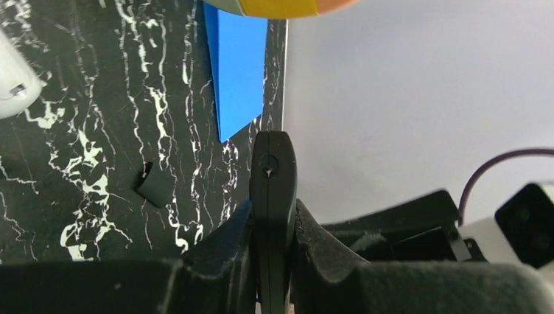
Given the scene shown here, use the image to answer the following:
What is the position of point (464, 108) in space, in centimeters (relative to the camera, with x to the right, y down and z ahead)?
(38.8, -10.0, 65.2)

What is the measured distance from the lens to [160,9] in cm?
35.6

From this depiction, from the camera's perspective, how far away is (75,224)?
0.30 m

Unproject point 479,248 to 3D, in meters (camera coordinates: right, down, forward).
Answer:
(0.135, 0.061, 0.208)

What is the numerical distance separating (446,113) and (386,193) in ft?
0.75

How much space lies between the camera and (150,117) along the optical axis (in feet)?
1.21

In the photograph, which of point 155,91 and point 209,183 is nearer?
point 155,91

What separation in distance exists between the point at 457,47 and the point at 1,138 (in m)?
0.72

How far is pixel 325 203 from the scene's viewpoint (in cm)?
85.3

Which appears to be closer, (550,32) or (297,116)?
(550,32)

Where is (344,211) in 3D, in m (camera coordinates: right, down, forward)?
(0.178, 0.143, 0.837)

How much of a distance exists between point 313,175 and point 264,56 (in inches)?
14.40

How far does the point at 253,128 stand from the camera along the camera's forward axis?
0.62m

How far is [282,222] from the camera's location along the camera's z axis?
0.09 metres

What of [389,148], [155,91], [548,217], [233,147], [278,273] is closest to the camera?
[278,273]

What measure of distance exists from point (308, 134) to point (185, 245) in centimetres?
45.0

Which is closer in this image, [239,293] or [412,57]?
[239,293]

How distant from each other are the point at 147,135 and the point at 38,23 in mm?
150

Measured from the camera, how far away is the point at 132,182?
1.179ft

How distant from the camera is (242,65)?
0.52m

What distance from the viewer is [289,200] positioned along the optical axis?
9.1 centimetres

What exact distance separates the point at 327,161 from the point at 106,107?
58.9cm

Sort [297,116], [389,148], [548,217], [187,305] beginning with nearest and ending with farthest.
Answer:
[187,305] → [548,217] → [389,148] → [297,116]
